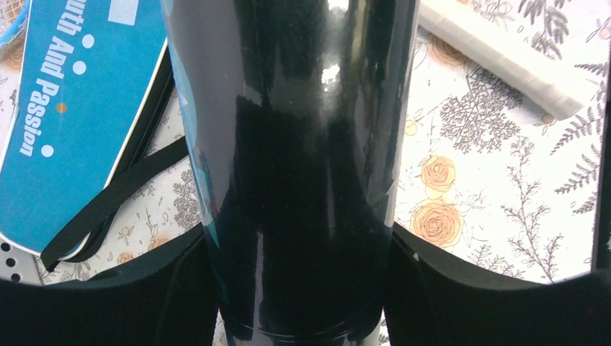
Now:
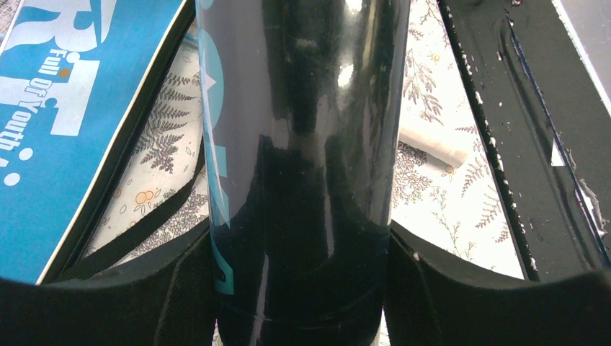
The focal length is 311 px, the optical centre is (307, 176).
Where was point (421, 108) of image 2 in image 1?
[538, 30]
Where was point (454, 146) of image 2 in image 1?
[567, 92]
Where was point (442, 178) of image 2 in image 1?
[533, 128]
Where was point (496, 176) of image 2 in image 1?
[607, 136]
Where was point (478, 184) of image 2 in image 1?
[579, 142]
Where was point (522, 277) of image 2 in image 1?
[590, 253]
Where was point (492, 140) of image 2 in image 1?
out of view
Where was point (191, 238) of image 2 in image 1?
on the gripper
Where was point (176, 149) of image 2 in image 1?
hidden
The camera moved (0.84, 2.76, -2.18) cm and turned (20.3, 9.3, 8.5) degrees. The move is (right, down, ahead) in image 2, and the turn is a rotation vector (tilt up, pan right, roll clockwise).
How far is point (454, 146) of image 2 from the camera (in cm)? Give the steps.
Same point in image 1: (567, 92)
Lens distortion: small
Without the rotation = (567, 92) rotated by (-20.3, -9.3, -8.5) degrees = (477, 178)
Shift in y = 178 - 146 = 32 px
Pixels from centre = 178 - 176 = 2 px
Depth = (focal length * move down - pixels from centre * move ahead) / shift = (311 * 2.76 - 2 * (-2.18)) / 32 = (858.36 - (-4.36)) / 32 = 862.72 / 32 = 27.0 cm
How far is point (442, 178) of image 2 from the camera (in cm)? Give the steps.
Same point in image 1: (533, 128)
Lens distortion: small
Without the rotation = (533, 128) rotated by (-20.3, -9.3, -8.5) degrees = (461, 212)
Shift in y = 212 - 178 = 34 px
Pixels from centre = 212 - 176 = 36 px
Depth = (focal length * move down - pixels from centre * move ahead) / shift = (311 * 2.76 - 36 * (-2.18)) / 34 = (858.36 - (-78.48)) / 34 = 936.84 / 34 = 27.6 cm
